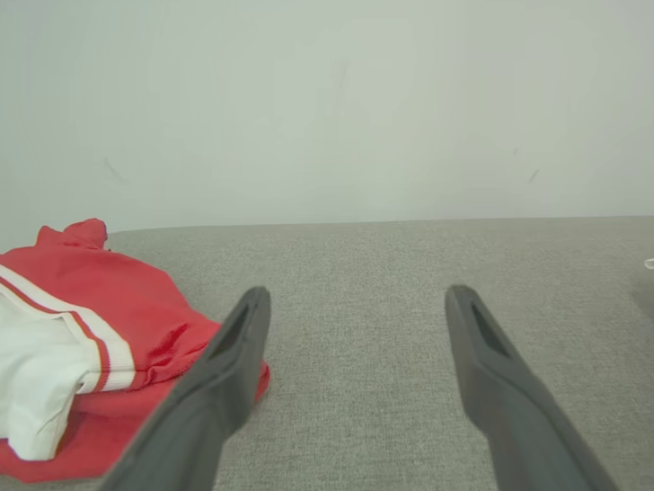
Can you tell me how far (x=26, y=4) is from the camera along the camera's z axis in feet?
1.840

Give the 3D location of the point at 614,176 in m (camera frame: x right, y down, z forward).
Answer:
(0.420, -0.101, 0.613)

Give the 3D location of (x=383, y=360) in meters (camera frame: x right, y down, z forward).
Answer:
(0.035, 0.071, 0.261)

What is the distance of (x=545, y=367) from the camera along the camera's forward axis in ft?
0.806

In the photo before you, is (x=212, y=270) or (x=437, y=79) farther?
(x=437, y=79)

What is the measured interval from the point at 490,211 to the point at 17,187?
69.0 cm

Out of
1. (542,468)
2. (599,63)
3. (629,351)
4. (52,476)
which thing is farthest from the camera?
(599,63)

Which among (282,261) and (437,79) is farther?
(437,79)

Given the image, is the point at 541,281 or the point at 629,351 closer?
the point at 629,351

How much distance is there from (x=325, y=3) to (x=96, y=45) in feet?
0.957

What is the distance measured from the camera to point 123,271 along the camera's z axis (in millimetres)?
311

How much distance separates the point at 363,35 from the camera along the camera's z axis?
561 mm

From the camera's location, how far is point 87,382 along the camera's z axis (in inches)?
7.84

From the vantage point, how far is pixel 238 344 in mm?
88

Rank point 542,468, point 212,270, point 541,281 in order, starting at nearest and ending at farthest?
point 542,468
point 541,281
point 212,270

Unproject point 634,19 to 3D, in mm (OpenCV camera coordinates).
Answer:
(389, -287, 537)

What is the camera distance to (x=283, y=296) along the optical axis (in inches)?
13.12

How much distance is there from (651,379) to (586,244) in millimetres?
181

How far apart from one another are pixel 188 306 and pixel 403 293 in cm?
15.7

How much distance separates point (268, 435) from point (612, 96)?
0.624m

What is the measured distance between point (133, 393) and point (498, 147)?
0.560 metres

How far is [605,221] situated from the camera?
451mm

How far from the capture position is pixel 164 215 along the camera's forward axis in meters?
0.659
